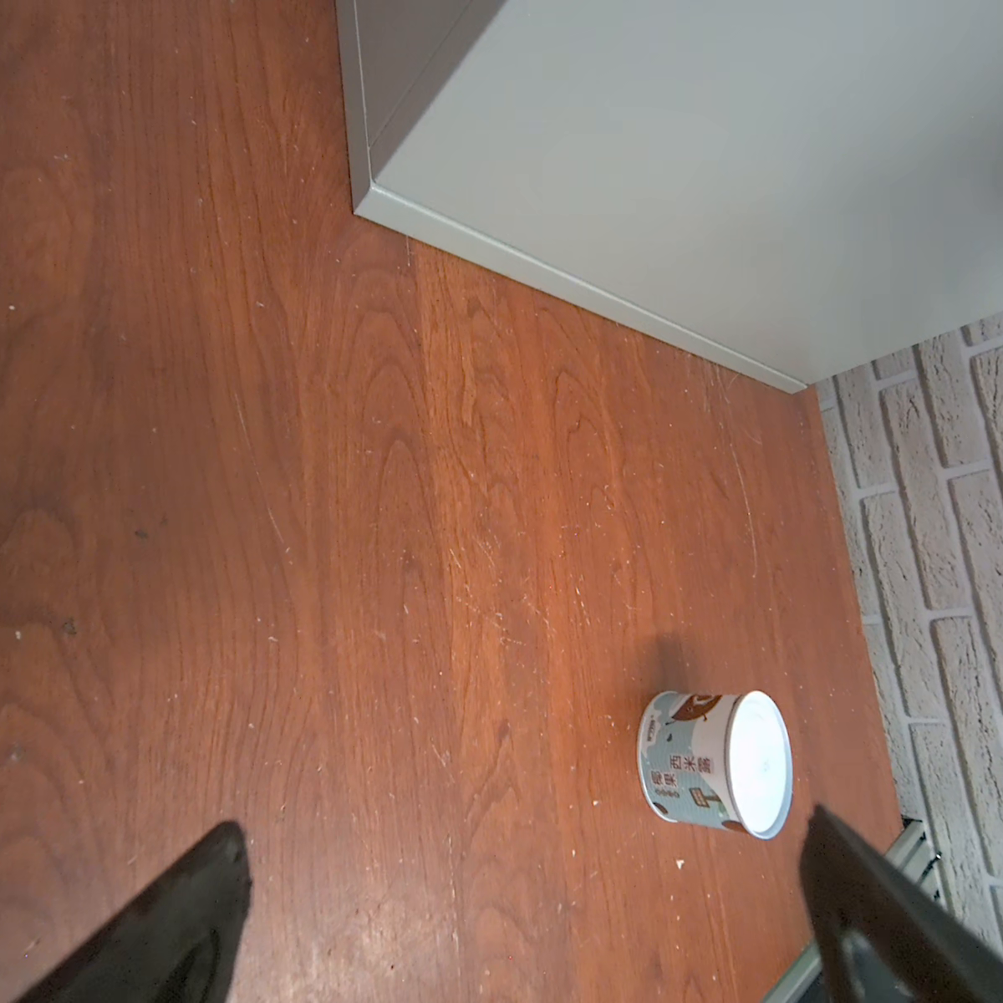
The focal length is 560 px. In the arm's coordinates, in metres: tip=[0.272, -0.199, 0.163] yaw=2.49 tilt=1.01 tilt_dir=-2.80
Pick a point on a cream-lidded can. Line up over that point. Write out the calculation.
Cream-lidded can: pixel (712, 743)
Spot straight below the gripper: (239, 784)
Error right in the picture ≈ 0.232 m
Error up in the picture ≈ 0.009 m
Picture right, in the arm's axes = (cos(yaw), sin(yaw)) = (cos(2.49), sin(2.49)) = (-0.795, 0.606)
Picture up, in the arm's axes = (-sin(yaw), cos(yaw)) = (-0.606, -0.795)
Move = error right * picture right + error up * picture up = 0.232 * (-0.795, 0.606) + 0.009 * (-0.606, -0.795) = (-0.190, 0.133) m
New position = tip + move = (0.272, -0.199) + (-0.190, 0.133) = (0.082, -0.066) m
Distance to move = sqrt((-0.190)^2 + 0.133^2) = 0.232 m
Already lined up (within 0.02 m)? 0.232 >= 0.02, so no
